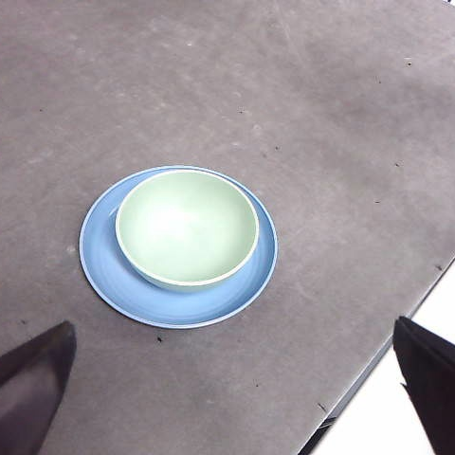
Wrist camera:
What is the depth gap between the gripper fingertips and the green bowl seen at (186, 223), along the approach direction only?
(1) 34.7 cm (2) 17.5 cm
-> 1
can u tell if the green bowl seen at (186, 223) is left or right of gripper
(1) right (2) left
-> 2
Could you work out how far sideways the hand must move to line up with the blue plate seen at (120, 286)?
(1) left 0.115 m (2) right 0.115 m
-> 1
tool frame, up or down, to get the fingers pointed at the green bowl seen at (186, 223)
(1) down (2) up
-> 1
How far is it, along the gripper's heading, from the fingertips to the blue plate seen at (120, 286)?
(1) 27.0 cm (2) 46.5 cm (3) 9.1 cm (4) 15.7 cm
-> 1
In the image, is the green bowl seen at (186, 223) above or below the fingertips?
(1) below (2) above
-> 2
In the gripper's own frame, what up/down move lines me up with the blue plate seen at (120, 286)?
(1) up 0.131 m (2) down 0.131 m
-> 2
